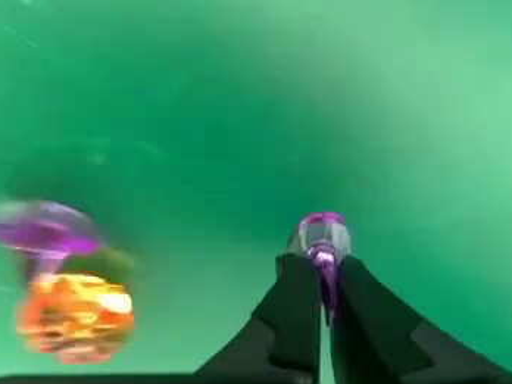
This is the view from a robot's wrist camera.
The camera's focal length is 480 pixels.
<question>tool tip to the purple trinket at (320, 240), in tool frame
Give it in centimeters.</question>
<answer>left by 0.2 centimetres, up by 0.8 centimetres, forward by 0.3 centimetres</answer>
